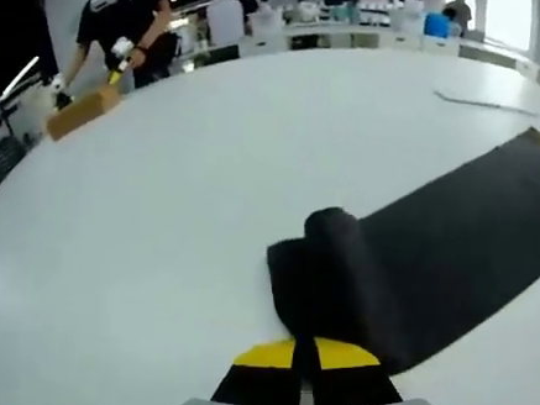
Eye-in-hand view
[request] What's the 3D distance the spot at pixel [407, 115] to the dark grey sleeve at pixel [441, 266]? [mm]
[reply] 246
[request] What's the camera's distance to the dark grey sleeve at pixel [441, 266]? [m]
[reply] 0.131
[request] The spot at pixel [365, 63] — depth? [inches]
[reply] 22.8
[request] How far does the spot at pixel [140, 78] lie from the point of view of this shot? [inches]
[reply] 38.2
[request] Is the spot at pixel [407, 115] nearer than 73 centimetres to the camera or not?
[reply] Yes
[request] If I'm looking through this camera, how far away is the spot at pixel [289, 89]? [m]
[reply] 0.449
